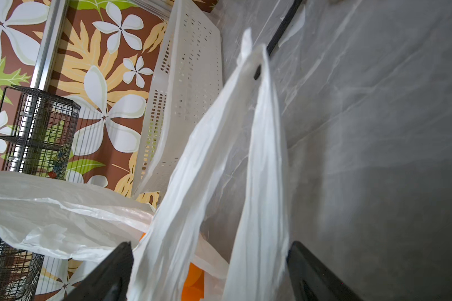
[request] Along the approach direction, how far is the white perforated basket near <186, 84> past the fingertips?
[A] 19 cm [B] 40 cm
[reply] A
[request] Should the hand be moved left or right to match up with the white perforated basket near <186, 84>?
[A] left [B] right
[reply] A
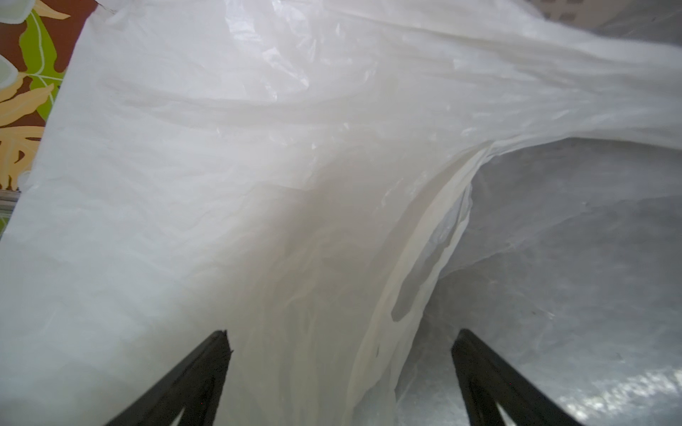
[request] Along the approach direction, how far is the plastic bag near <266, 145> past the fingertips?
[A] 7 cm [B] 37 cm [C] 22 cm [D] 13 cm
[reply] D
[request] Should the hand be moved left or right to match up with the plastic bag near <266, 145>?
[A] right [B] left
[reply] B
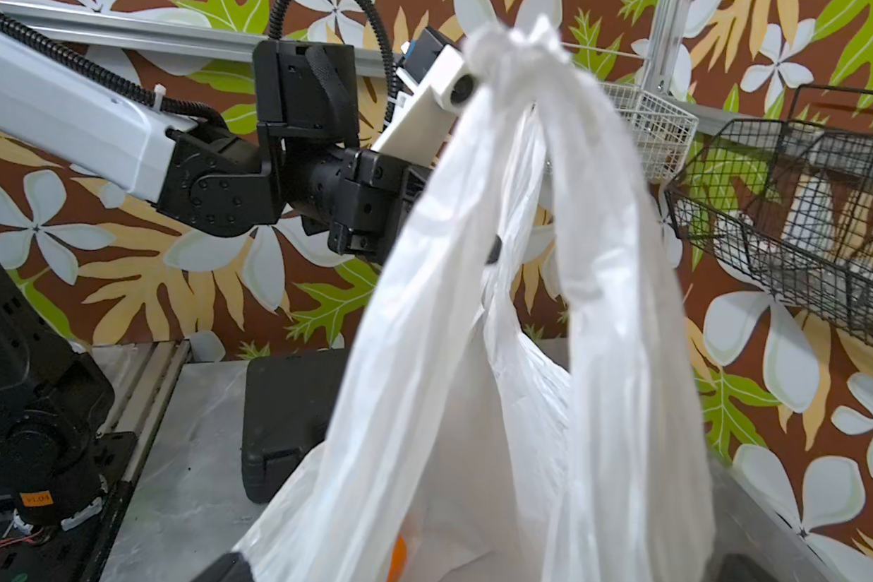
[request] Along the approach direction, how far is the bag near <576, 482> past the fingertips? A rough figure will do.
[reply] 1 cm
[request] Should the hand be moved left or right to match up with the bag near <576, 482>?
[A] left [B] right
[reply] B
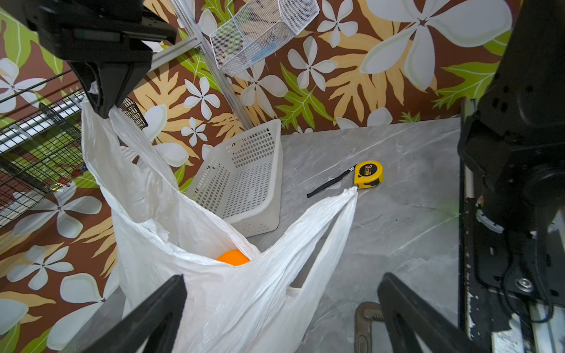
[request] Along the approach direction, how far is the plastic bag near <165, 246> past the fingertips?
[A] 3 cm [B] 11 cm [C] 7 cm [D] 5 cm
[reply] B
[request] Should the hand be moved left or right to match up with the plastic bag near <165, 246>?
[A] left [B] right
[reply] A
